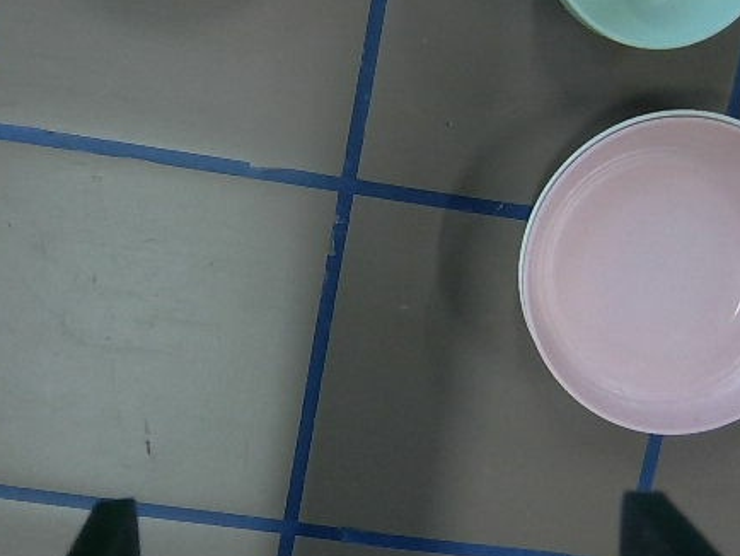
Tell me how far the end effector's fingertips are from the pale pink plate at (679, 270).
Answer: 43.4 centimeters
